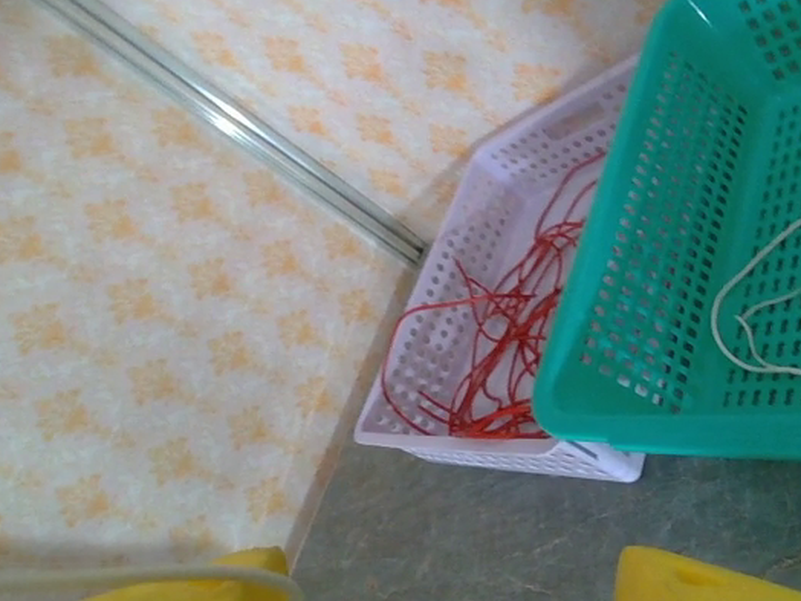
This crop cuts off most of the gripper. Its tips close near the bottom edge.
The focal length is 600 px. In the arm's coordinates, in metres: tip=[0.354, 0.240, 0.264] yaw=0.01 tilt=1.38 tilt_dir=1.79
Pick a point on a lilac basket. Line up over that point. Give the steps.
Lilac basket: at (483, 448)
Where the gripper would land: below the image
Offset right in the image ≈ -0.140 m
Offset up in the image ≈ 0.191 m
Image right, in the arm's axes = (cos(yaw), sin(yaw)) = (cos(0.01), sin(0.01)) = (1.000, 0.010)
Image up, in the arm's axes = (-sin(yaw), cos(yaw)) = (-0.010, 1.000)
Move = offset right × image right + offset up × image up = -0.140 × (1.000, 0.010) + 0.191 × (-0.010, 1.000) = (-0.142, 0.190) m
Goal = tip + move = (0.354, 0.240) + (-0.142, 0.190) = (0.212, 0.430) m
Distance to move = √((-0.142)² + 0.190²) = 0.237 m
Lined up before the move (within 0.02 m)? 0.237 ≥ 0.02, so no
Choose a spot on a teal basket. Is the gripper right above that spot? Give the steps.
Teal basket: at (644, 295)
Where the gripper would land: below the image
Offset right in the image ≈ -0.018 m
Offset up in the image ≈ 0.245 m
Image right, in the arm's axes = (cos(yaw), sin(yaw)) = (cos(0.01), sin(0.01)) = (1.000, 0.010)
Image up, in the arm's axes = (-sin(yaw), cos(yaw)) = (-0.010, 1.000)
Move = offset right × image right + offset up × image up = -0.018 × (1.000, 0.010) + 0.245 × (-0.010, 1.000) = (-0.020, 0.245) m
Goal = tip + move = (0.354, 0.240) + (-0.020, 0.245) = (0.334, 0.485) m
Distance to move = √((-0.020)² + 0.245²) = 0.246 m
Lined up (within 0.02 m)? 0.246 ≥ 0.02, so no
